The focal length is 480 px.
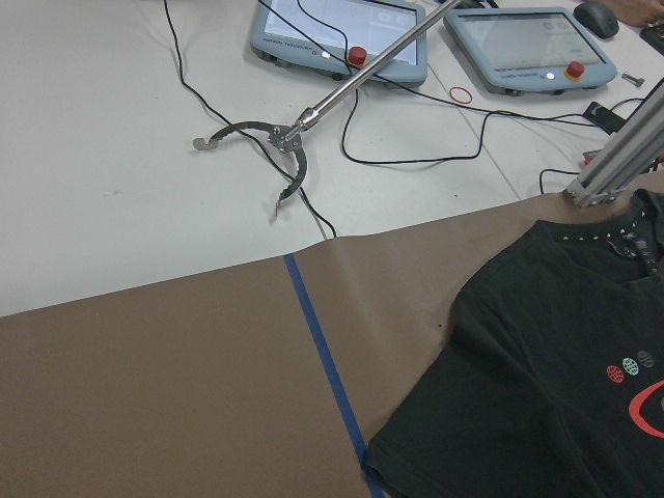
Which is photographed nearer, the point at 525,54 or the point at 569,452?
the point at 569,452

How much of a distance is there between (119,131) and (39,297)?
0.856 feet

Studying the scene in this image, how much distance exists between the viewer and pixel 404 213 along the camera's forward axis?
0.68m

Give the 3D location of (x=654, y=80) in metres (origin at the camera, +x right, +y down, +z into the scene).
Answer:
(0.668, -0.356, 0.996)

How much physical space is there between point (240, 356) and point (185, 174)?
319 millimetres

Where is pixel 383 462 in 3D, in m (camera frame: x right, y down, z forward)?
(0.041, 0.170, 0.389)

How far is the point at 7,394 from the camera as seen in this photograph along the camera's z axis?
1.221 ft

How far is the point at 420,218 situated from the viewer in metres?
0.68

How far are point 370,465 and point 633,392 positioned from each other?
28.0cm

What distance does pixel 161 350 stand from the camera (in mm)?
412

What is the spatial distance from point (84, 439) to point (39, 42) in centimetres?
64.2

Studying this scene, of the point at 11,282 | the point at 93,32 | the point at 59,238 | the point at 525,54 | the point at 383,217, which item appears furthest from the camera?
the point at 525,54

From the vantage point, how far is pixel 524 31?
0.94 m

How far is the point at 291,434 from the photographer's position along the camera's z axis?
1.296ft

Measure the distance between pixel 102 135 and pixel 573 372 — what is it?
0.64 meters

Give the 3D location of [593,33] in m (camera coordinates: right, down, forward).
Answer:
(0.575, -0.480, 1.056)

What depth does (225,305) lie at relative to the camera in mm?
443

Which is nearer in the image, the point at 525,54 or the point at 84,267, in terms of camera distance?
the point at 84,267

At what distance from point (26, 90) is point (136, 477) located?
57.9cm

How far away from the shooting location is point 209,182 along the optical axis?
2.121 feet

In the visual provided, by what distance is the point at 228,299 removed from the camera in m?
0.45

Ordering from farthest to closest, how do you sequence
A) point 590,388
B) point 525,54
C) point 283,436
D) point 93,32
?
point 525,54, point 93,32, point 590,388, point 283,436
